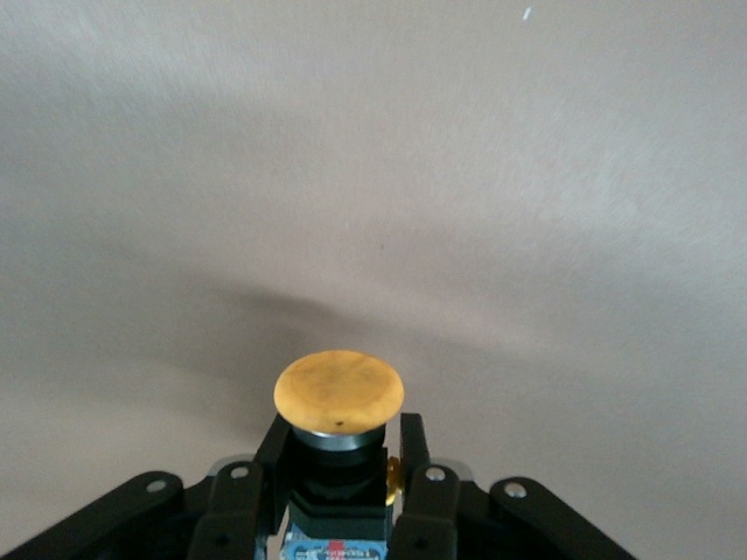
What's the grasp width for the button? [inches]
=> 1.5 in
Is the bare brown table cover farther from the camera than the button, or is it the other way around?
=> the bare brown table cover
